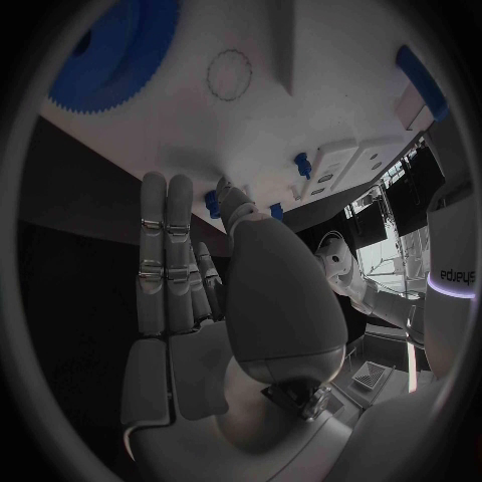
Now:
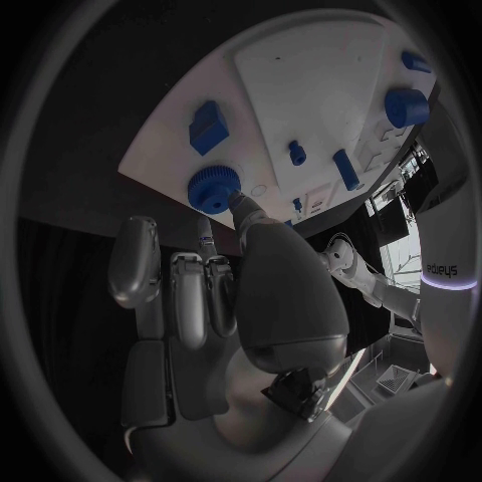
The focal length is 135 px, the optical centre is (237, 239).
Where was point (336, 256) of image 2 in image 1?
[335, 260]
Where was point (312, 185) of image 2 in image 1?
[333, 130]
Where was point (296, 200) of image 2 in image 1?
[302, 156]
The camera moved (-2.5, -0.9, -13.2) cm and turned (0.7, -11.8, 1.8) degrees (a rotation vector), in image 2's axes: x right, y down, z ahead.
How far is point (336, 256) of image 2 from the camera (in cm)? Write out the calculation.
Same point in image 1: (335, 260)
Lens distortion: too large to triangulate
Estimated depth ≈ 35.4 cm
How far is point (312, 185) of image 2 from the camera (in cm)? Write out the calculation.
Same point in image 1: (333, 130)
Lens distortion: too large to triangulate
Estimated depth ≈ 20.4 cm
